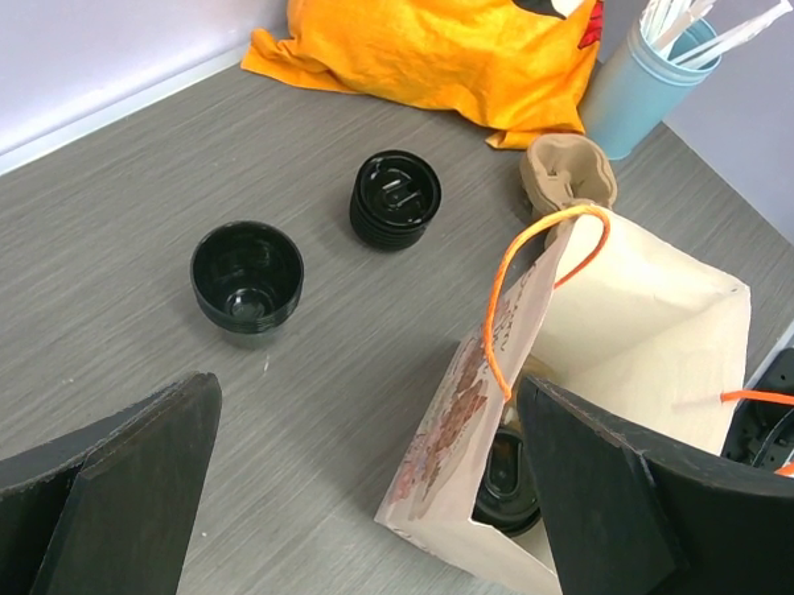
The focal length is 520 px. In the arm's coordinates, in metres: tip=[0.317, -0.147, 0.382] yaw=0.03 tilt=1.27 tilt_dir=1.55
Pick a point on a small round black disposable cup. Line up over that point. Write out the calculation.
Small round black disposable cup: pixel (247, 269)
Spot straight below the gripper: (302, 486)
Error right in the picture ≈ -0.063 m
Error up in the picture ≈ 0.185 m
Picture right, in the arm's axes = (cos(yaw), sin(yaw)) = (cos(0.03), sin(0.03)) = (1.000, 0.030)
Picture up, in the arm's axes = (-sin(yaw), cos(yaw)) = (-0.030, 1.000)
Move = error right · picture right + error up · picture up = -0.063 · (1.000, 0.030) + 0.185 · (-0.030, 1.000) = (-0.069, 0.183) m
Goal = tip + move = (0.317, -0.147) + (-0.069, 0.183) = (0.248, 0.036) m
Distance to move = √((-0.069)² + 0.183²) = 0.196 m
Lined up before moving (within 0.02 m)? 0.196 ≥ 0.02, so no
